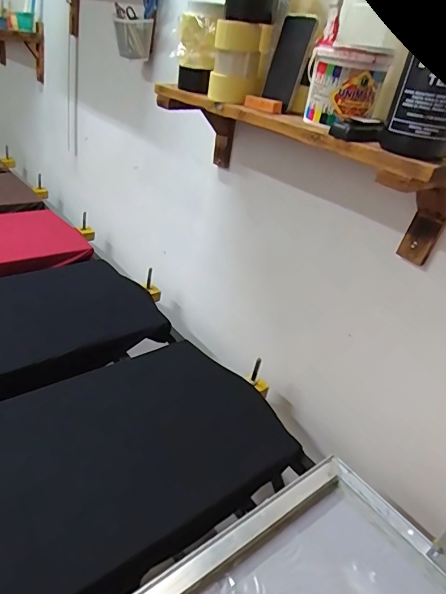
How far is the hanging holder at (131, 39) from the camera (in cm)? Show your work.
Opposite edges: (133, 19), (133, 60)
Real span ≈ 13.3 cm
Apparent span = 60 - 19 = 41 px
Focal length ≈ 430 px
Depth = focal length * real span / apparent span = 430 * 13.3 / 41 = 139.5 cm
